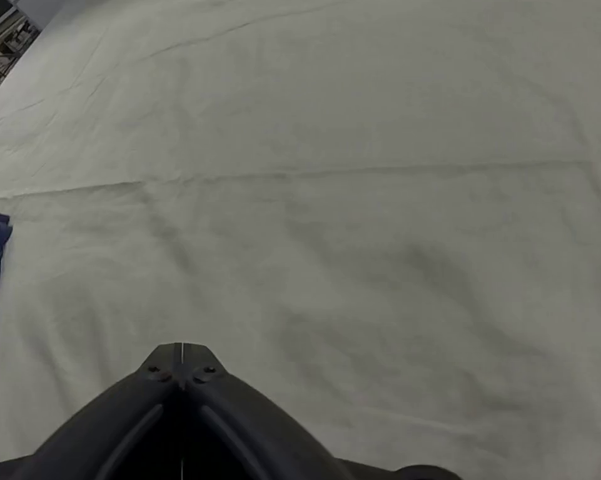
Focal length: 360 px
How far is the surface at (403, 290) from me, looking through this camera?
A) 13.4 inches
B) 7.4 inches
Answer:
B) 7.4 inches
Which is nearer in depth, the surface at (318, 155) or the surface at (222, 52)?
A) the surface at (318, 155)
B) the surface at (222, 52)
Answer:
A) the surface at (318, 155)
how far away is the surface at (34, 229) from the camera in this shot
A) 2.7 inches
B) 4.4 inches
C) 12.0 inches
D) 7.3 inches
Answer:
C) 12.0 inches
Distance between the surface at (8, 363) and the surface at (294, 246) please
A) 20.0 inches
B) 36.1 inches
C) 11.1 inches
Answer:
C) 11.1 inches
